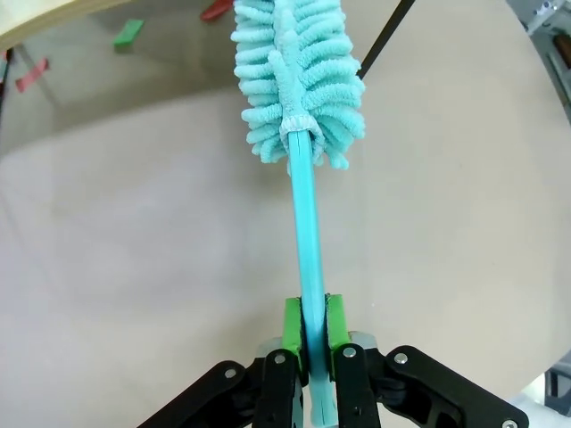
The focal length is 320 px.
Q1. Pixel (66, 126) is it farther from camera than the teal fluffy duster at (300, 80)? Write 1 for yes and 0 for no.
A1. 1

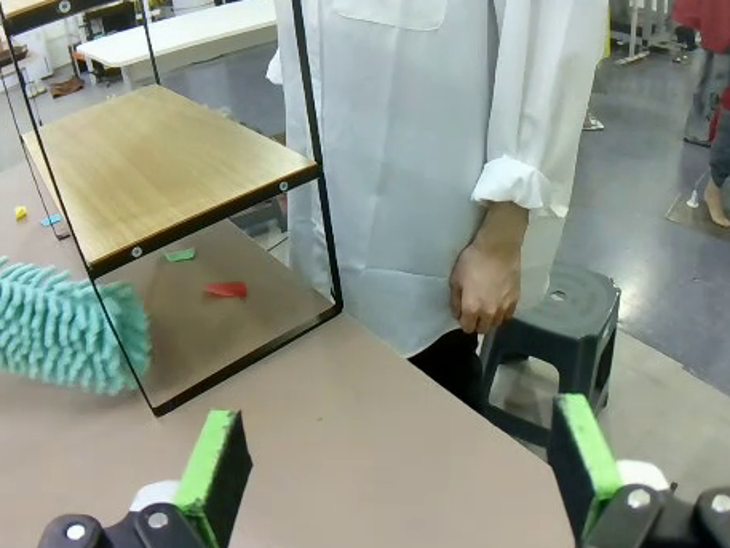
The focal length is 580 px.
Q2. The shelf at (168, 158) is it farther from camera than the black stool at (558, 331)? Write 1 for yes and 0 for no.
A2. 0

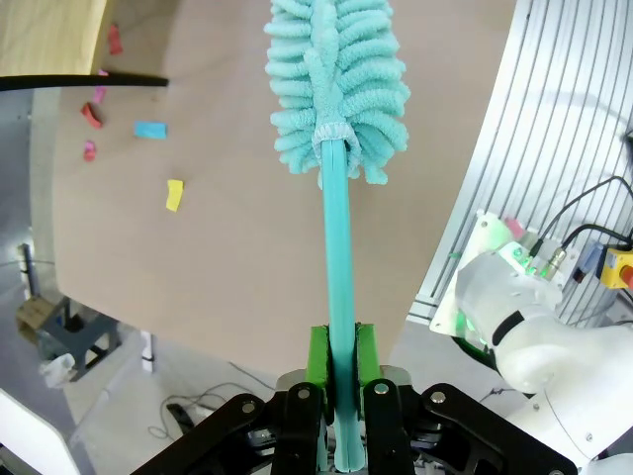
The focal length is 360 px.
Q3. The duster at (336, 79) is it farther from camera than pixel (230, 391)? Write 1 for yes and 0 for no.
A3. 0

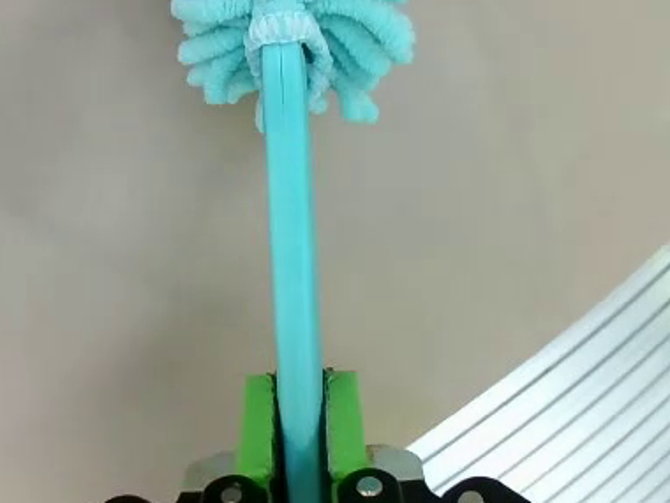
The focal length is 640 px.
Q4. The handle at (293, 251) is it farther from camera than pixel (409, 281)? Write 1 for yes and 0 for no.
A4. 0

